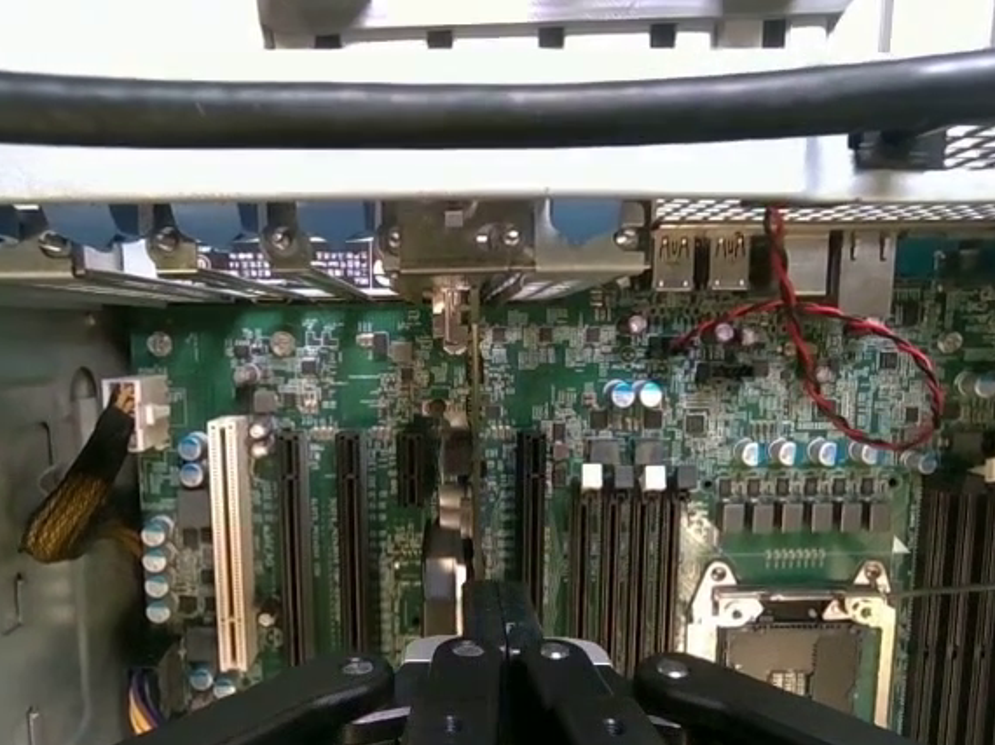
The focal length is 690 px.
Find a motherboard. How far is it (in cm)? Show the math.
Position in the image: (674, 503)
Edges: (145, 525), (939, 481)
Size in the image = √((939 − 145)² + (525 − 481)²) = 795 px
Physical size ≈ 27.4 cm
Depth = focal length × physical size / size in the image = 690 × 27.4 / 795 = 23.8 cm
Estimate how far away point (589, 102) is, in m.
0.068
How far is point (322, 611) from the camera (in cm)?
24.1
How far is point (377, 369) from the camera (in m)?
0.234
